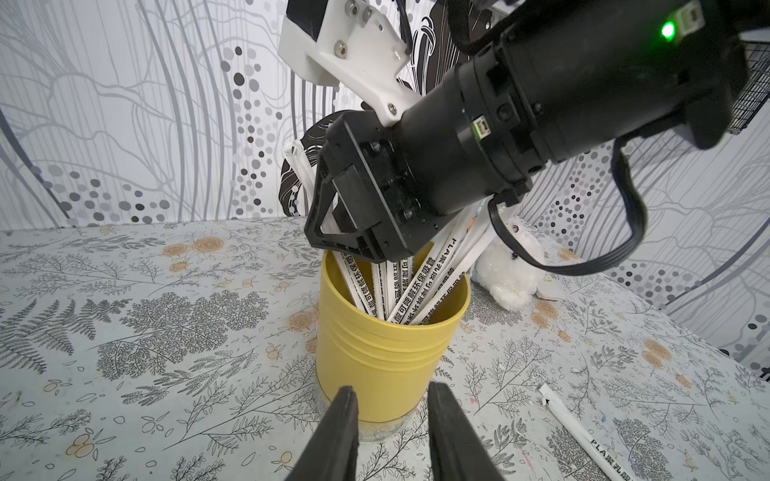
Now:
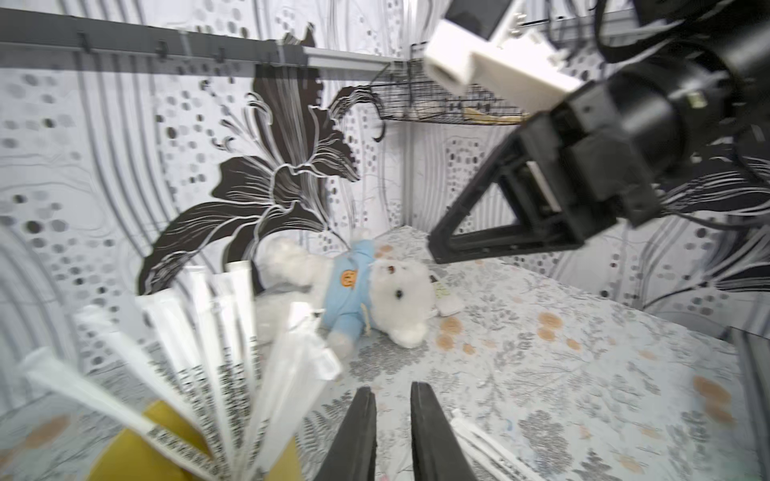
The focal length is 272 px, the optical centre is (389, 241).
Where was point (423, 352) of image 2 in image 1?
[516, 319]
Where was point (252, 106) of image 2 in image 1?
[423, 31]
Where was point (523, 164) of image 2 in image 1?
moved
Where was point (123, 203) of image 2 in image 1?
[300, 84]
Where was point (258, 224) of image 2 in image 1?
hidden
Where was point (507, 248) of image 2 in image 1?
moved
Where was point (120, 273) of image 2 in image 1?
[277, 145]
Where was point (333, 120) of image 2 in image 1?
hidden
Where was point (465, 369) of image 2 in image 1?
[559, 351]
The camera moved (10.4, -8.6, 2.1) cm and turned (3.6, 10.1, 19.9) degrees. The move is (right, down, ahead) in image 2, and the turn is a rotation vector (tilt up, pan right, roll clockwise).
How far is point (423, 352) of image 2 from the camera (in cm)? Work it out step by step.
In image 1: (516, 319)
Lens distortion: small, but non-square pixels can throw off triangulation
Depth ≈ 43.8 cm
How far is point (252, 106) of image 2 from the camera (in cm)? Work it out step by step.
In image 1: (423, 31)
Lens distortion: small, but non-square pixels can throw off triangulation
Depth ≈ 50.1 cm
